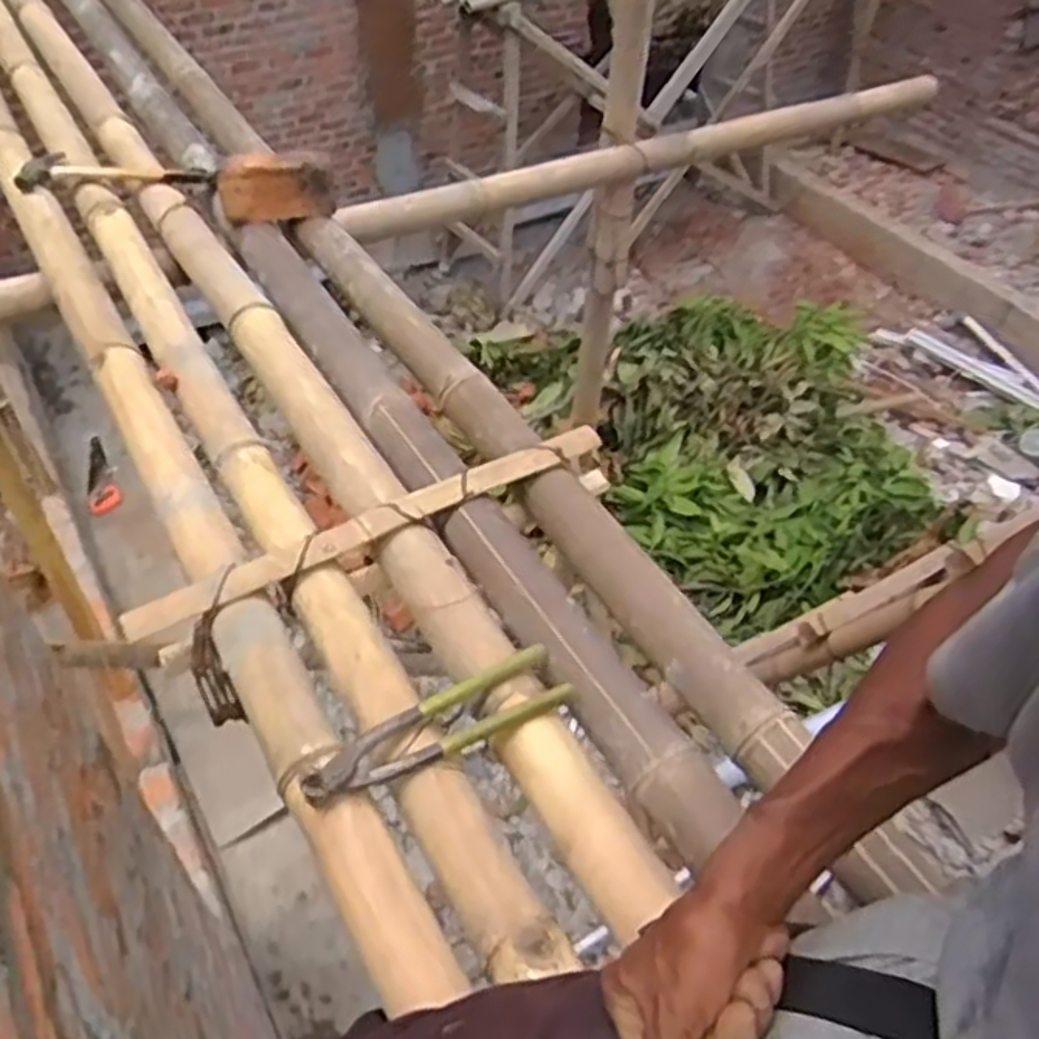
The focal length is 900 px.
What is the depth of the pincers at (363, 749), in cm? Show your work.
Edges: (317, 807), (567, 683)
Real size ≈ 21.7 cm
Size in pixels = √((567 - 317)² + (807 - 683)²) = 279 px
Distance from the camera = focal length · real size / size in pixels = 900 · 21.7 / 279 = 70.0 cm
